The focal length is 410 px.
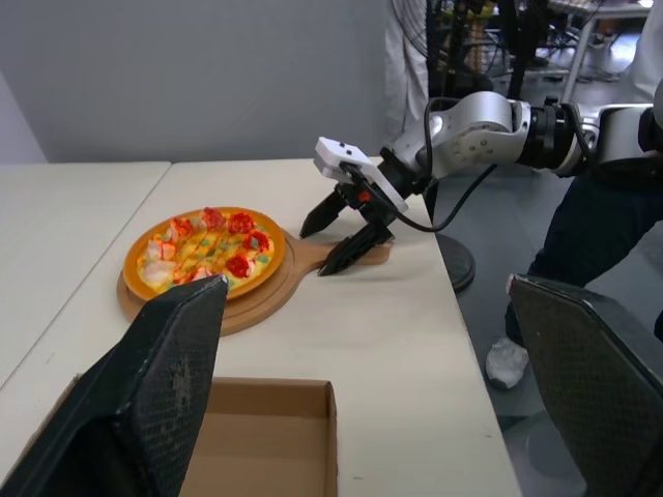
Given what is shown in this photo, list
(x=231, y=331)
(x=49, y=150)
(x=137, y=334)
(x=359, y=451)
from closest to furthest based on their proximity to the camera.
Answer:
1. (x=137, y=334)
2. (x=359, y=451)
3. (x=231, y=331)
4. (x=49, y=150)

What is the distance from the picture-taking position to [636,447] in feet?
0.20

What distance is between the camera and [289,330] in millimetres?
386

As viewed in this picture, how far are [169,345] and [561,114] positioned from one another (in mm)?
417

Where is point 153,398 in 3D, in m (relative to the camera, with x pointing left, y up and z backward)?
(0.027, -0.023, -0.061)

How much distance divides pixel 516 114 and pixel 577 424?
37.0 centimetres

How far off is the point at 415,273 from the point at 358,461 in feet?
0.70

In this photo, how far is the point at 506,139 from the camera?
375 mm

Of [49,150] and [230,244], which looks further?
[49,150]

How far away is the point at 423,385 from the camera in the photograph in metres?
0.33

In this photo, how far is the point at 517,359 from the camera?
1052 mm

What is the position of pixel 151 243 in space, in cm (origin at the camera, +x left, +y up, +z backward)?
(19.7, 0.5, -44.2)

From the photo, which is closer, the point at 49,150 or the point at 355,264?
the point at 355,264

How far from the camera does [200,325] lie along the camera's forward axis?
8.1cm

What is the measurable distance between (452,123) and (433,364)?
0.23 metres

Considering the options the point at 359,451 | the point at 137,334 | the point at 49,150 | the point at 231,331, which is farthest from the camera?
the point at 49,150

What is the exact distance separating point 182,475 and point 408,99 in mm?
802

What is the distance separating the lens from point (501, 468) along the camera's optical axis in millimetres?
277

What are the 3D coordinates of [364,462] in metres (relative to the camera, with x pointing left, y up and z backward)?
(-0.022, -0.148, -0.279)

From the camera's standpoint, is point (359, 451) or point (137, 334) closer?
point (137, 334)

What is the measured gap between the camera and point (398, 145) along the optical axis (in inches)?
16.89

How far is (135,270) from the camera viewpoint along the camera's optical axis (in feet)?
1.39

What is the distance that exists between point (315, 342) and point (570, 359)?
0.31m
